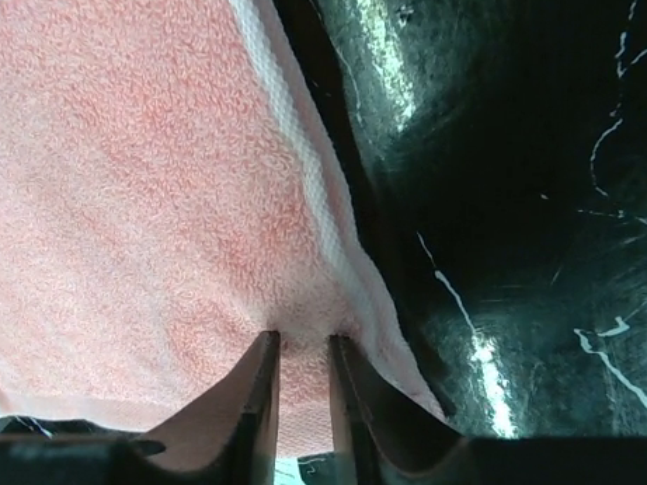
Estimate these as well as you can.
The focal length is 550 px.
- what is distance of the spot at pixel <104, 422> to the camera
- 23 centimetres.
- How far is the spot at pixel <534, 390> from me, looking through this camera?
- 13 centimetres.
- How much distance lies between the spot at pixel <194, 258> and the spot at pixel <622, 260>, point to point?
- 10 centimetres.
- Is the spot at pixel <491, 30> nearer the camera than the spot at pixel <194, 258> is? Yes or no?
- Yes.
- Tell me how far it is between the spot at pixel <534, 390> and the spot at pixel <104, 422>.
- 18 centimetres.
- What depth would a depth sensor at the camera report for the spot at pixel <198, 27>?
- 11 centimetres.
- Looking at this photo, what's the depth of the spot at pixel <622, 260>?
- 10 centimetres.
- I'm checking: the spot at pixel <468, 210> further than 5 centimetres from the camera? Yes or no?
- Yes.
